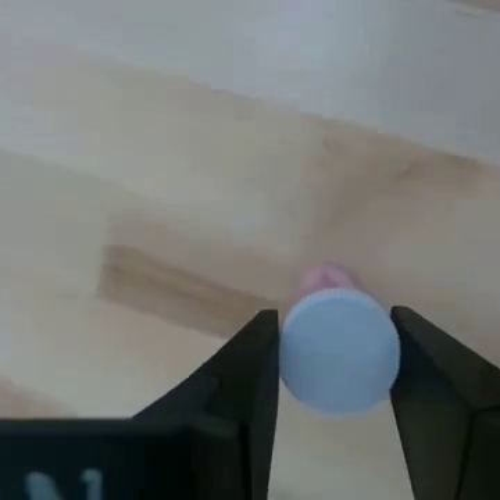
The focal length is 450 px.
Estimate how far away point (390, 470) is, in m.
0.18
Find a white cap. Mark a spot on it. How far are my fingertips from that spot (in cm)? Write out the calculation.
Where the fingertips would meet: at (327, 329), depth ~ 10.9 cm
White cap: at (340, 345), depth ~ 9.2 cm
Ahead = object depth - fingertip depth = 9.2 - 10.9 = -1.7 cm
Right of the fingertips ~ 0.1 cm
Down from the fingertips ~ 0.0 cm
Distance = sqrt(ahead**2 + right**2 + down**2) = sqrt((-1.7)**2 + 0.1**2 + 0.0**2) = 1.7 cm
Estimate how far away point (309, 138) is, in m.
0.16
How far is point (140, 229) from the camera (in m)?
0.17
